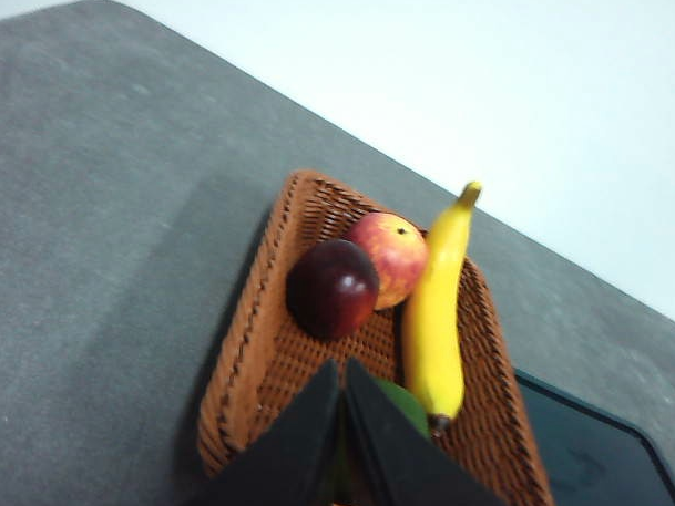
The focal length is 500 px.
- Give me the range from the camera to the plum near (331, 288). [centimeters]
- The depth is 32.2 centimeters.
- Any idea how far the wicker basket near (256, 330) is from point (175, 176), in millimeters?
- Approximately 219 millimeters.
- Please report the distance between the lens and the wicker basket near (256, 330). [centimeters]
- Depth: 25.2 centimeters.
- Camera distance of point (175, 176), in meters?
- I'd estimate 0.421 meters.
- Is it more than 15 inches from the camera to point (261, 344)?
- no
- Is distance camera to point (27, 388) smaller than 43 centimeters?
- yes
